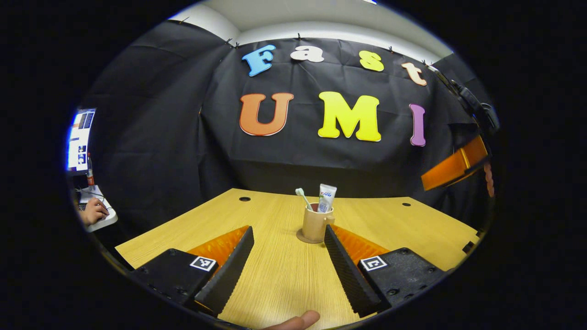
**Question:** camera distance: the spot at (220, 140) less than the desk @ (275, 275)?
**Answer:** no

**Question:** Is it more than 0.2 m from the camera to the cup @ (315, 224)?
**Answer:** yes

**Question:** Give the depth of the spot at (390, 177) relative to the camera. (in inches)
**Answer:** 26.8 in

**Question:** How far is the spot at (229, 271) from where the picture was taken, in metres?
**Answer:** 0.071 m

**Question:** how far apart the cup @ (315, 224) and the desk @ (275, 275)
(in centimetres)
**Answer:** 16.6 cm

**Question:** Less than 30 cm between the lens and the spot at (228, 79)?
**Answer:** no

